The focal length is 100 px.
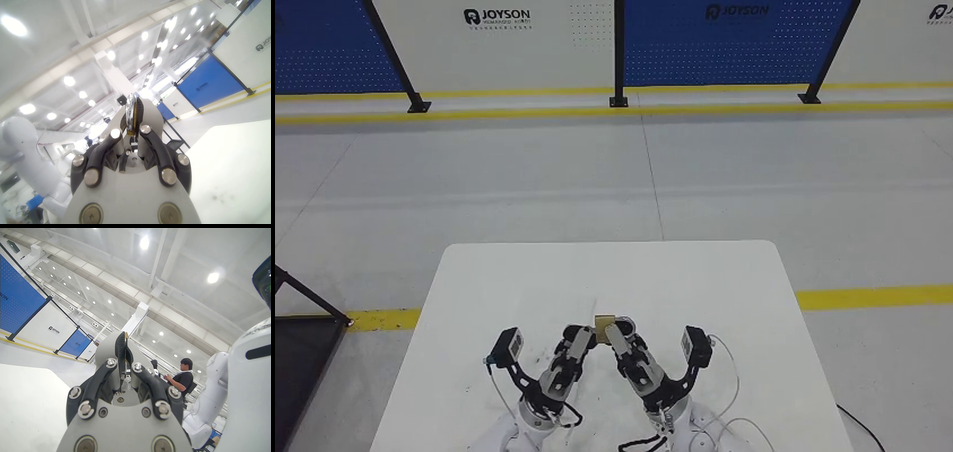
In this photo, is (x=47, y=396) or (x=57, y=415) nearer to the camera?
(x=57, y=415)

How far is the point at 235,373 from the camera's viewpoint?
0.793 feet

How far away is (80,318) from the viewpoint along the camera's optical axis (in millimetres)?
6539

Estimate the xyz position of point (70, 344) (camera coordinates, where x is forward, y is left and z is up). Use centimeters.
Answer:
(352.6, 204.5, -11.4)

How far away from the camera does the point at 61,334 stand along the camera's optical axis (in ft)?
9.76

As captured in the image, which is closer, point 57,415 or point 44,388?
point 57,415

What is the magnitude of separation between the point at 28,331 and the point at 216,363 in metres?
3.04

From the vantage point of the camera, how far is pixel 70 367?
116.84 inches

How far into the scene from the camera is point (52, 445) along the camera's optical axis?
246 mm

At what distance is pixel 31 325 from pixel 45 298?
2.106ft

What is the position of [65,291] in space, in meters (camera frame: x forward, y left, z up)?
(6.648, 4.222, 3.331)

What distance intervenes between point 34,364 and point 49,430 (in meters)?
2.04

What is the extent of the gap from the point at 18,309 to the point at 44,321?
1.996ft

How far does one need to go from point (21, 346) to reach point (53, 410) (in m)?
2.41

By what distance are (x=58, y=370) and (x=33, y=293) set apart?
1644 millimetres

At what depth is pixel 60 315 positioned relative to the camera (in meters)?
2.54

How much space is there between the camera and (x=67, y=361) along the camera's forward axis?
3.21m

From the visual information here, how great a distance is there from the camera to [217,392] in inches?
14.30

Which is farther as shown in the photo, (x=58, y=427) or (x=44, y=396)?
(x=44, y=396)

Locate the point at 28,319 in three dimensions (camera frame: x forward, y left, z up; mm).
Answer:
(1927, 2019, 440)

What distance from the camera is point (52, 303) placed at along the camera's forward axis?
7.217 ft
